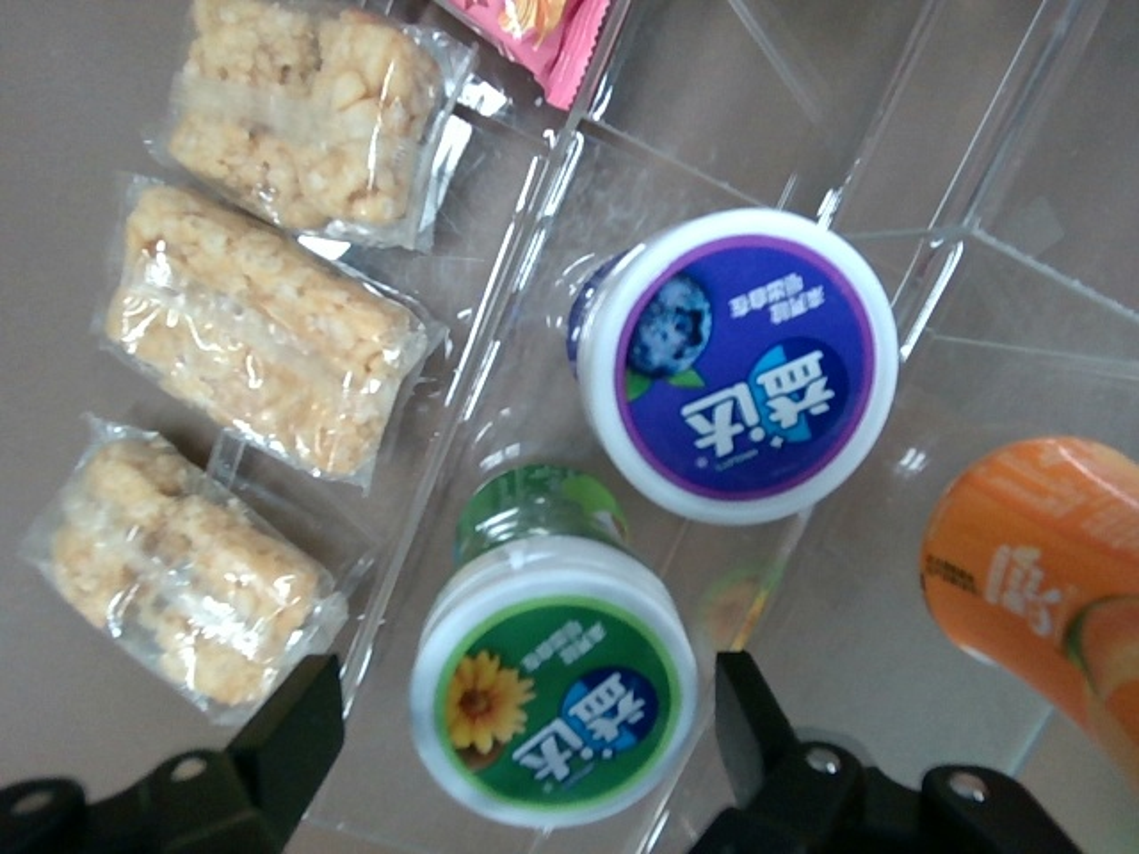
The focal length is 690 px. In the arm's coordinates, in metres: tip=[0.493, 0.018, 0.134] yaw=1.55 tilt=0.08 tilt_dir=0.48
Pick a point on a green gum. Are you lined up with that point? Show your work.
Green gum: at (552, 700)
Spot straight below the gripper: (534, 663)
Offset right in the picture ≈ 0.004 m
Offset up in the picture ≈ 0.009 m (measured parallel to the ground, though from here the point appears below the landing spot)
Picture right, in the arm's axes = (cos(yaw), sin(yaw)) = (cos(1.55), sin(1.55)) = (0.021, 1.000)
Picture up, in the arm's axes = (-sin(yaw), cos(yaw)) = (-1.000, 0.021)
Move = offset right · picture right + offset up · picture up = 0.004 · (0.021, 1.000) + 0.009 · (-1.000, 0.021) = (-0.009, 0.004) m
New position = tip + move = (0.493, 0.018) + (-0.009, 0.004) = (0.484, 0.022) m
Distance to move = √((-0.009)² + 0.004²) = 0.010 m
Lined up (within 0.02 m)? 0.010 < 0.02, so yes
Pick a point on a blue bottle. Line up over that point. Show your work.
Blue bottle: at (739, 362)
Spot straight below the gripper: (534, 663)
Offset right in the picture ≈ 0.037 m
Offset up in the picture ≈ 0.070 m
Picture right, in the arm's axes = (cos(yaw), sin(yaw)) = (cos(1.55), sin(1.55)) = (0.021, 1.000)
Picture up, in the arm's axes = (-sin(yaw), cos(yaw)) = (-1.000, 0.021)
Move = offset right · picture right + offset up · picture up = 0.037 · (0.021, 1.000) + 0.070 · (-1.000, 0.021) = (-0.069, 0.038) m
New position = tip + move = (0.493, 0.018) + (-0.069, 0.038) = (0.424, 0.056) m
Distance to move = √((-0.069)² + 0.038²) = 0.079 m
Lined up to begin with (within 0.02 m)? 0.079 ≥ 0.02, so no
